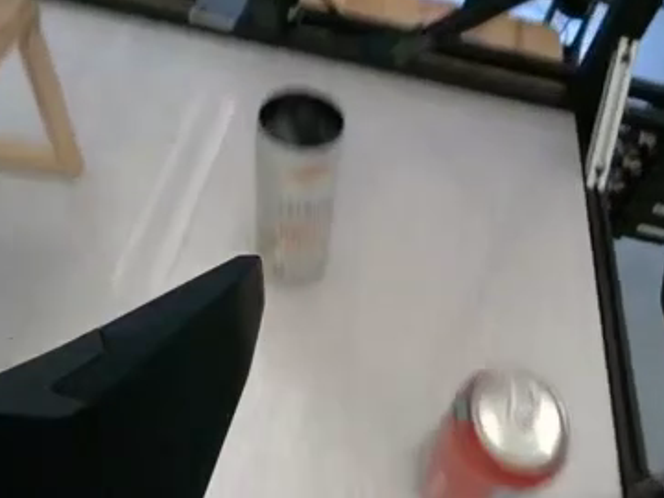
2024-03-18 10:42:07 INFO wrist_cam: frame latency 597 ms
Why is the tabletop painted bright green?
It isn't green; it's white.
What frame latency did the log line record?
597 ms
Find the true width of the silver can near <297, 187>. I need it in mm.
Approximately 52 mm.
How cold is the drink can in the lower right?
I can't tell its temperature from a photo.
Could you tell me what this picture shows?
A blurry view of a white tabletop with an open-topped metallic cylinder, a red can with a silver top, part of a wooden frame and a black gripper part at the edge.
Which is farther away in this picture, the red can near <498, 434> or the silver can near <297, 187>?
The silver can.
